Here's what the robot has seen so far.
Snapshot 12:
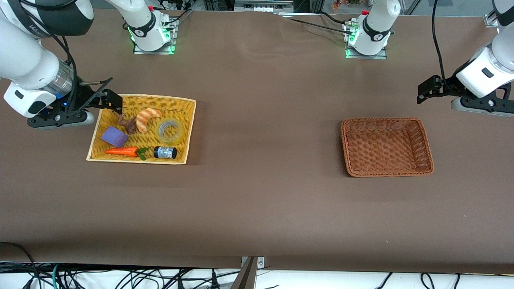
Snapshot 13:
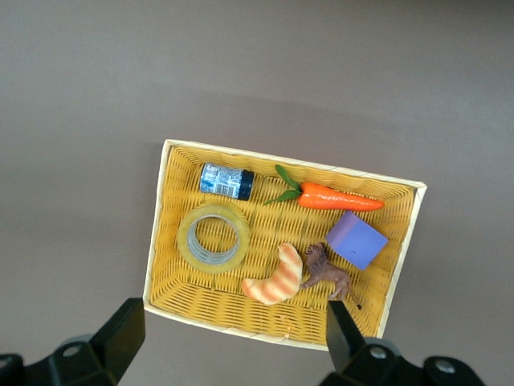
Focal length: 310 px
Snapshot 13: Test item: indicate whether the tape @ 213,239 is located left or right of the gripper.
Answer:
left
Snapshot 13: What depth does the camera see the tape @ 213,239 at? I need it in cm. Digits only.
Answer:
47.9
